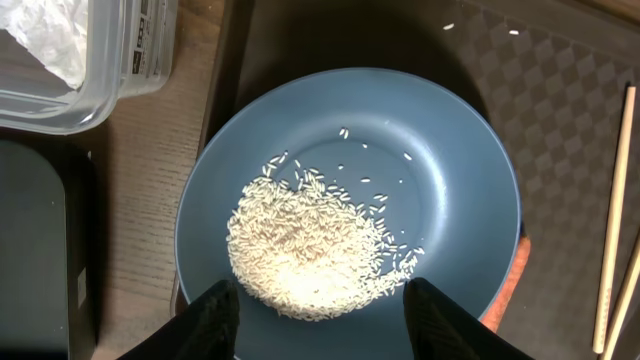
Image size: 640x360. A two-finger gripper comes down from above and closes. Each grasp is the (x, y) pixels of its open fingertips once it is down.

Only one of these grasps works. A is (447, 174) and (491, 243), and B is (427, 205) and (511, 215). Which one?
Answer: B

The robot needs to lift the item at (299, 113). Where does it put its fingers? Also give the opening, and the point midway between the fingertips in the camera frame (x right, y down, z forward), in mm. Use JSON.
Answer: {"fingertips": [[365, 132], [377, 55]], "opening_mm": 44, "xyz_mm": [28, -50, 189]}

